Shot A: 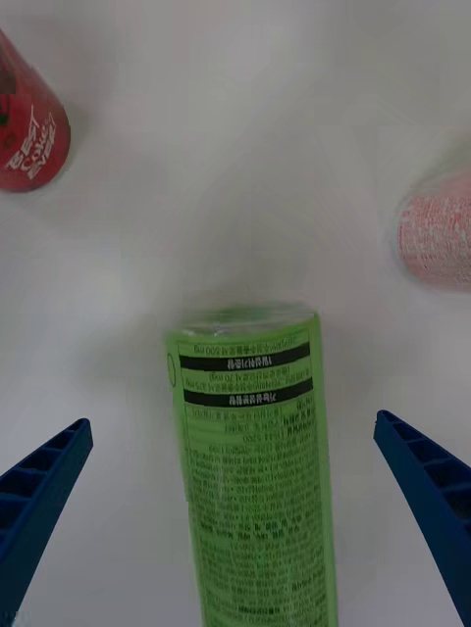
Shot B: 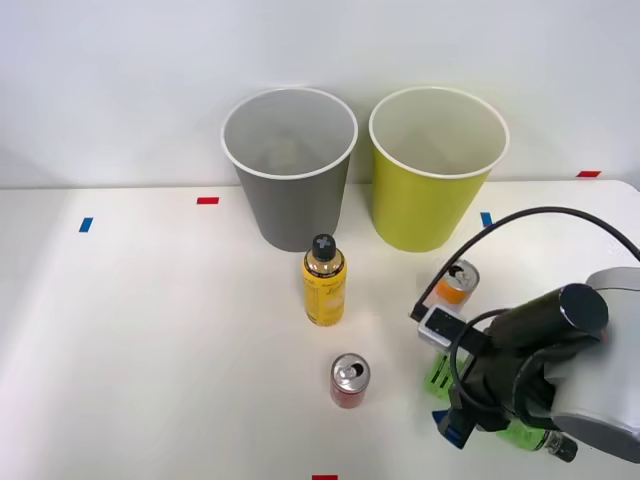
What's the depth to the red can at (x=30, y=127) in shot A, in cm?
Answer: 13.1 cm
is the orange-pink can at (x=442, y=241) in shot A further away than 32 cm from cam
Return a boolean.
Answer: False
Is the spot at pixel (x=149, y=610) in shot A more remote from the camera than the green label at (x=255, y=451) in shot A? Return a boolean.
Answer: True
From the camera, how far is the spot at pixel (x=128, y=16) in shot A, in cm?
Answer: 16.7 cm
